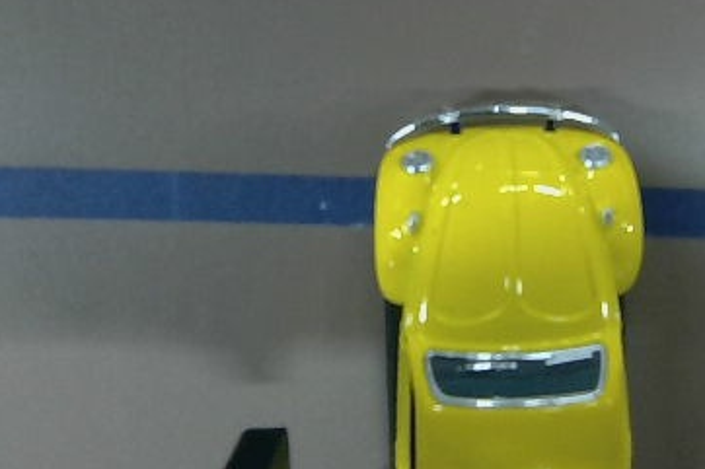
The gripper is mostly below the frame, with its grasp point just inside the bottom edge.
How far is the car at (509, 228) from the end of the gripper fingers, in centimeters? around 4.4 centimeters
